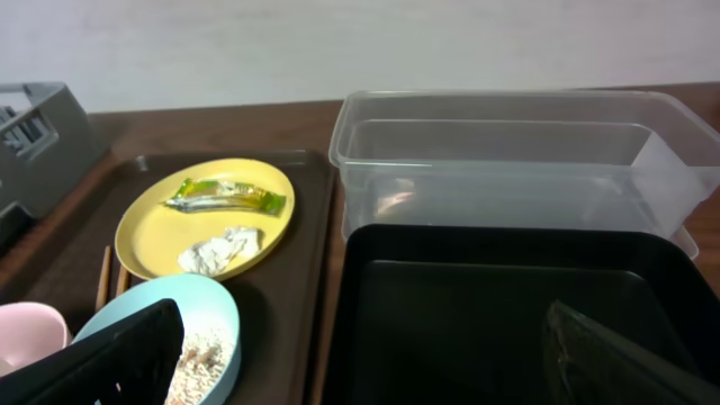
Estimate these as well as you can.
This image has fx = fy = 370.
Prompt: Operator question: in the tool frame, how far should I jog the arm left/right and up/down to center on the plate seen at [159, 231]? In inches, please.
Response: Left by 8.4 in, down by 4.7 in.

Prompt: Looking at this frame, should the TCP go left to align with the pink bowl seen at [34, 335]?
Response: Yes.

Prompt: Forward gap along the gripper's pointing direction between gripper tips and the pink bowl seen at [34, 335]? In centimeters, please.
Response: 14.1 cm.

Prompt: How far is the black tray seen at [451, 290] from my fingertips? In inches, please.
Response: 9.5 in.

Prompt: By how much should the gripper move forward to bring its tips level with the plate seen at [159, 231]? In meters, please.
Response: 0.266 m.

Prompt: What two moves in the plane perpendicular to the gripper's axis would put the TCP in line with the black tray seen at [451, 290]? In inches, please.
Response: Right by 3.2 in, down by 5.2 in.

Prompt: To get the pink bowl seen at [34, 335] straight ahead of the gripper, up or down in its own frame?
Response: Down.

